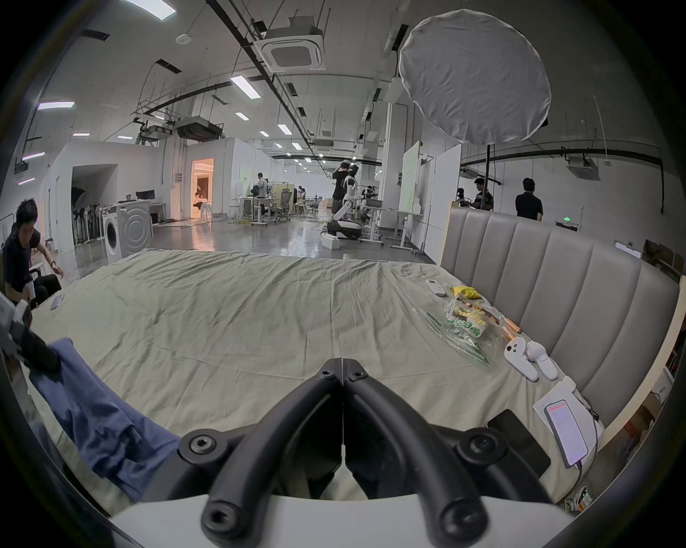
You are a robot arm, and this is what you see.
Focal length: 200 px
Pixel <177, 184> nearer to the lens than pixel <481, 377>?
No
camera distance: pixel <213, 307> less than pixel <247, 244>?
Yes
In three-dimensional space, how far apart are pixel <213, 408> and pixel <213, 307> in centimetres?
33.3 centimeters
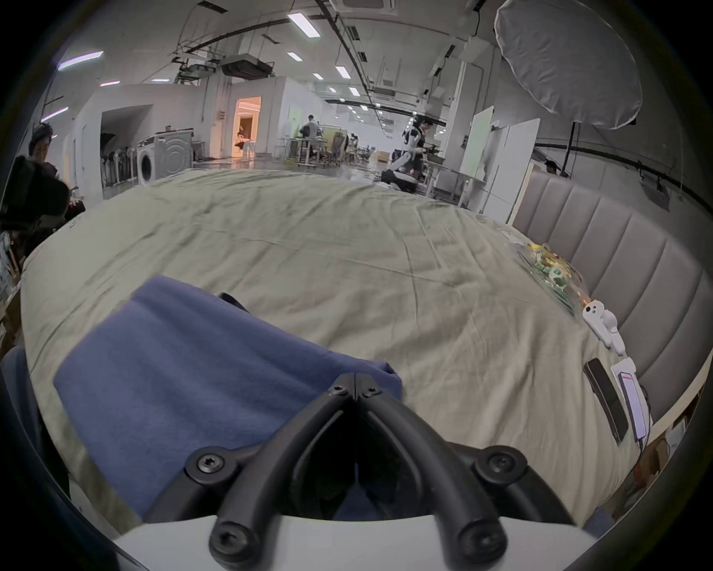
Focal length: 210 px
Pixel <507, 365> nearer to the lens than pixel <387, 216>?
Yes
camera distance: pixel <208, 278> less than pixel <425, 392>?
No
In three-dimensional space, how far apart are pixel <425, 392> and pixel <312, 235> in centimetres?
28.1 centimeters
